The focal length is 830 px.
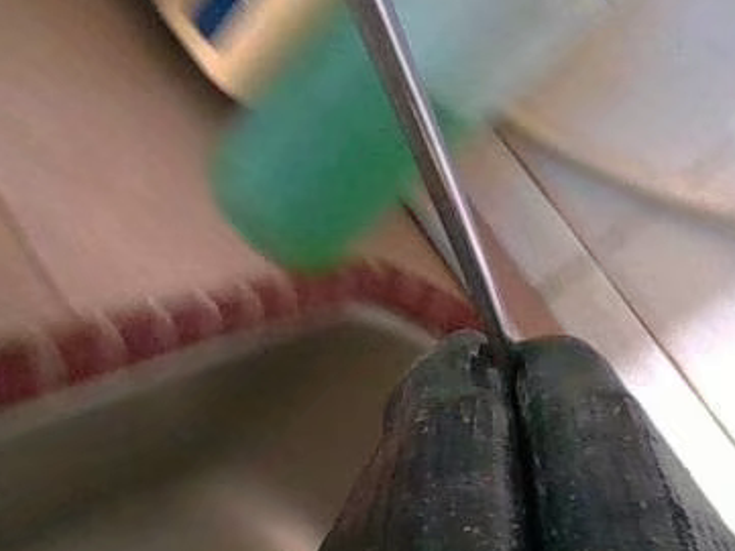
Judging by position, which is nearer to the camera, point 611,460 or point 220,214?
point 611,460

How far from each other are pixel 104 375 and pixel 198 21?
13.4cm

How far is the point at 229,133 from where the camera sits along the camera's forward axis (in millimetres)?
295

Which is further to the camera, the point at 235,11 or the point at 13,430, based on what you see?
the point at 235,11

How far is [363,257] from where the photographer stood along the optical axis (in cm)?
33.5

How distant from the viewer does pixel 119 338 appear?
0.729 feet

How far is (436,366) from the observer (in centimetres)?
8.2

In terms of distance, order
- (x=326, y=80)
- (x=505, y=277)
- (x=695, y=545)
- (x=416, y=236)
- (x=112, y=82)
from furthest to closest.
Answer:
(x=505, y=277), (x=416, y=236), (x=112, y=82), (x=326, y=80), (x=695, y=545)

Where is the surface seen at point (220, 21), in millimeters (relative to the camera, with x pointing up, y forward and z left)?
(85, 284, 49)

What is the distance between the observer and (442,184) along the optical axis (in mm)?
90

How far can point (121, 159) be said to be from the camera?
26.6 centimetres

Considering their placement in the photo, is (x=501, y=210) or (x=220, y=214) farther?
(x=501, y=210)

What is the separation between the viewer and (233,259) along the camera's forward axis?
0.274 meters

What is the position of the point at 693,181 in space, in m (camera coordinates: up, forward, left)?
(0.045, 0.385, -0.157)

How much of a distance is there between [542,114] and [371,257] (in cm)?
13.9

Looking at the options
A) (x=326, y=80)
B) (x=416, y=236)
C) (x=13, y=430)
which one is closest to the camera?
(x=13, y=430)

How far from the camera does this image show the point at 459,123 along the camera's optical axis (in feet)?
0.842

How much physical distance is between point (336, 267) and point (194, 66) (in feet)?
0.320

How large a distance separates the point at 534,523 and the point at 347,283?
0.835 ft

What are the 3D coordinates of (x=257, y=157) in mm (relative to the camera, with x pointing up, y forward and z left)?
(39, 276, 36)

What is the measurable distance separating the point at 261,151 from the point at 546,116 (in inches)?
7.69

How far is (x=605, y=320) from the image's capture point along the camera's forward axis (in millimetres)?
417

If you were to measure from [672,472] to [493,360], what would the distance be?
0.077 ft
